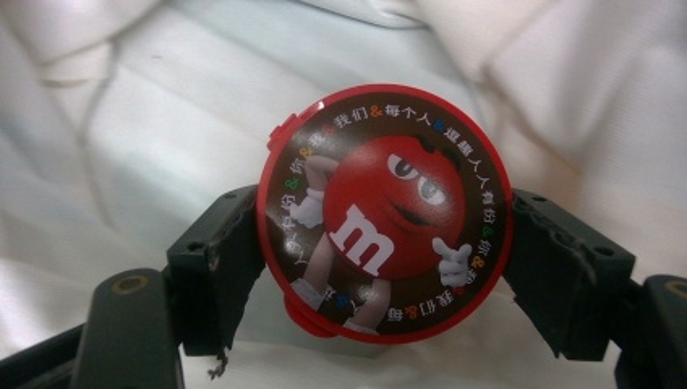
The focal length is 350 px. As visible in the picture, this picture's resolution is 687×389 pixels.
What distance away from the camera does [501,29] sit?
0.395 ft

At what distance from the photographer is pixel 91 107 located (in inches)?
6.06

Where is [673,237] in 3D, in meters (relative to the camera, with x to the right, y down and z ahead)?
(0.090, 0.012, 0.095)

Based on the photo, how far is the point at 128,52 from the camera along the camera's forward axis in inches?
6.29

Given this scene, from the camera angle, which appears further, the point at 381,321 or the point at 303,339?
the point at 303,339

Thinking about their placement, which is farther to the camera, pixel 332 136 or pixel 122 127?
pixel 122 127

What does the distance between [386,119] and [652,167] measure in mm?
76

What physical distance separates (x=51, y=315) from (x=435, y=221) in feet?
0.37

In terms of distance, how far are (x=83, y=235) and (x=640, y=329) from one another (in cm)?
15.1

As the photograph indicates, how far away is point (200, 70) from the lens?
16.2 centimetres

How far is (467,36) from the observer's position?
0.415ft

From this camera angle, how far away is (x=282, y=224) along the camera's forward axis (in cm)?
8.8

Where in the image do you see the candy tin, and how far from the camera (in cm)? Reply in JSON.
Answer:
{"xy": [384, 213], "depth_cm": 8.8}

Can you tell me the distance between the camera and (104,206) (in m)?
0.15

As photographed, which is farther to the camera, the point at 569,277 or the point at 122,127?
the point at 122,127

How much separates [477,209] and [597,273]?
3.0cm

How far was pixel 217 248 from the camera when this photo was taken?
2.78 inches

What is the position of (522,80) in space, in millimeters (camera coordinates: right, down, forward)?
(63, -40, 124)

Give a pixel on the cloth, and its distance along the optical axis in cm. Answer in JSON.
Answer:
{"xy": [146, 122], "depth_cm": 15.7}
